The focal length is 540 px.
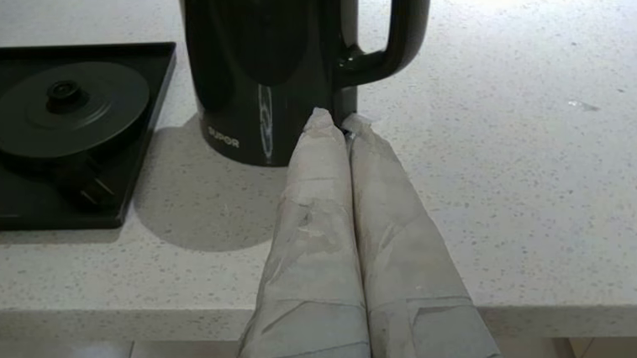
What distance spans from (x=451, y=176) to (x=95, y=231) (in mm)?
268

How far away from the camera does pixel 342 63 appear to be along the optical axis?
384 mm

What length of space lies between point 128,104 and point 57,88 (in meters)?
0.065

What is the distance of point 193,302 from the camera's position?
13.42 inches

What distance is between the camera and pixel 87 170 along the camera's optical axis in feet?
1.321

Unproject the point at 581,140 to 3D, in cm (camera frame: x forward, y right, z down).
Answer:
(44.7, 21.4, -3.1)

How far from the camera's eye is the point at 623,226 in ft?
1.253

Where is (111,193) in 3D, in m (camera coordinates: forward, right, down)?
(0.394, -0.153, 0.011)

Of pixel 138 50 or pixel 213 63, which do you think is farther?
pixel 138 50

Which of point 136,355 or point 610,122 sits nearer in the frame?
point 610,122

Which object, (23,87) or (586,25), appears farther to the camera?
(586,25)

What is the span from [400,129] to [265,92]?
133 mm

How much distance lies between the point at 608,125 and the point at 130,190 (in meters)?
0.392

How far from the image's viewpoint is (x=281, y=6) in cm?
34.2

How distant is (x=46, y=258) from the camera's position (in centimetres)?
36.6

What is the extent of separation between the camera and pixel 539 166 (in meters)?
0.426

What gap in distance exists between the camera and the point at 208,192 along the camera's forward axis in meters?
0.409

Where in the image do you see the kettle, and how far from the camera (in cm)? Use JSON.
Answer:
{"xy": [264, 15], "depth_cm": 34.5}
